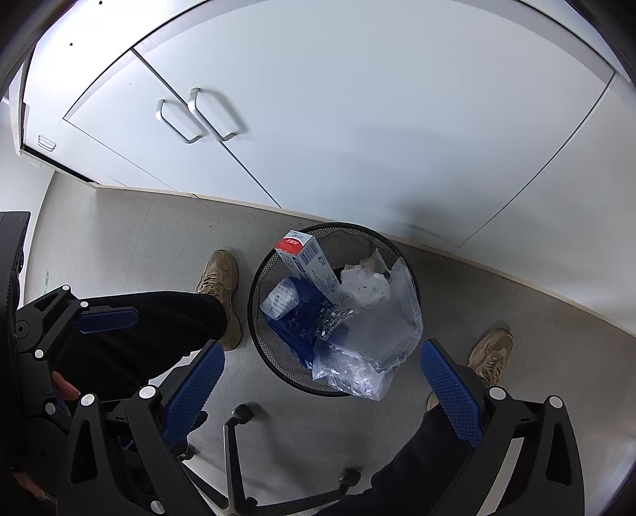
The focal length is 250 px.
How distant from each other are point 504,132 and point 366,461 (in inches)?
30.97

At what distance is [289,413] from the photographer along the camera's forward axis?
2.052 ft

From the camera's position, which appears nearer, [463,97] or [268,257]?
[463,97]

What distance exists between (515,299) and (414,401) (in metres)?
0.41

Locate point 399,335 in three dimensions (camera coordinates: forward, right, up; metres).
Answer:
(0.314, 0.109, -0.082)

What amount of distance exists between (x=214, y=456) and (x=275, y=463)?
24.8 centimetres

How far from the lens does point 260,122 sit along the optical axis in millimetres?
276

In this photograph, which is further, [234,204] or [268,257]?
[234,204]

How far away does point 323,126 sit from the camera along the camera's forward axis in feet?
0.85

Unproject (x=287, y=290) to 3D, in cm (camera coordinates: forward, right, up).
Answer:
(32.9, -4.2, -2.1)

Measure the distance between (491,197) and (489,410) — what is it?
0.33 m

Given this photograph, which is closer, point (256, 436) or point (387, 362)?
point (387, 362)

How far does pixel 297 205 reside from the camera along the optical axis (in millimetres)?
558

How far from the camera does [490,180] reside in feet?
0.80

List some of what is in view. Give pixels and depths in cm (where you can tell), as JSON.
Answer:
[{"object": "black mesh wastebasket", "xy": [258, 294]}, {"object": "silver blister pack", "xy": [332, 318], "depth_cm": 36.8}, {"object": "clear plastic bag", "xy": [374, 349]}]

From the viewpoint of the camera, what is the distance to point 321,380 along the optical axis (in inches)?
12.91

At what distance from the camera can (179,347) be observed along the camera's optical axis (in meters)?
0.40

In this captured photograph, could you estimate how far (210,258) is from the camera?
0.70 metres
